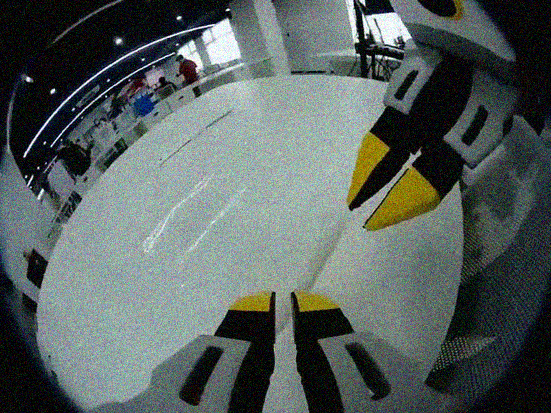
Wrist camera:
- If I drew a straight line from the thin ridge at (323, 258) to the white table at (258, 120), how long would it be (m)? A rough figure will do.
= 0.36
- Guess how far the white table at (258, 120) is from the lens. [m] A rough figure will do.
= 0.40
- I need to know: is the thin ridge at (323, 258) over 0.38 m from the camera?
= No
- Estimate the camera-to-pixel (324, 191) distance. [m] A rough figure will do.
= 0.22
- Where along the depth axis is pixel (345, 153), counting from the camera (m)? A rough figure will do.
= 0.26
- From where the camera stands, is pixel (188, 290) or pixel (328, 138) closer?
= pixel (188, 290)
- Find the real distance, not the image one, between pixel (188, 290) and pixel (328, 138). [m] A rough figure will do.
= 0.31
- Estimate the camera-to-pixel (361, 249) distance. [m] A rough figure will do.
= 0.16
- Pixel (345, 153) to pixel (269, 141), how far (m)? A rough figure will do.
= 0.14
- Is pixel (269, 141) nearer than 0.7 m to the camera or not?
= Yes
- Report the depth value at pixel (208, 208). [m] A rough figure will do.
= 0.24
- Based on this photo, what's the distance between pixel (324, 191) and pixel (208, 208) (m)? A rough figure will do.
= 0.16
